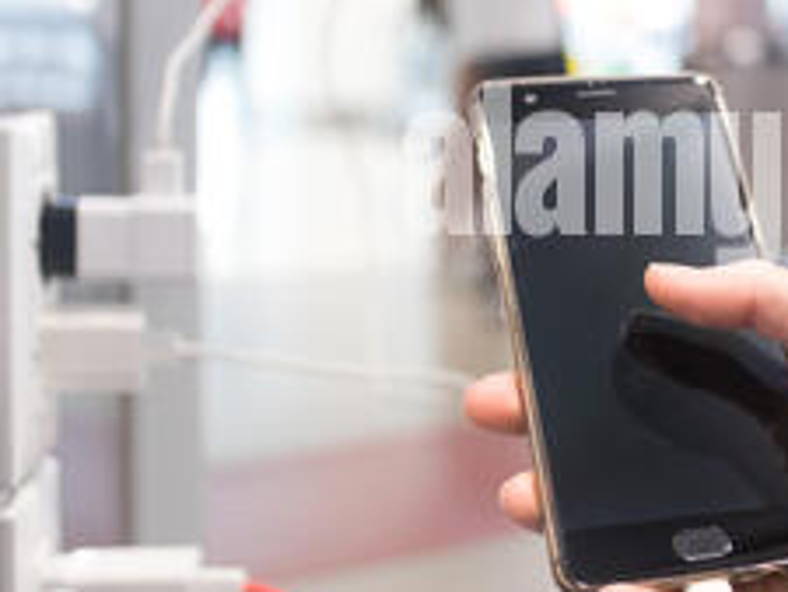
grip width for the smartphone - 0.077 metres
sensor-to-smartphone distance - 0.669 metres
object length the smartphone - 0.150 metres
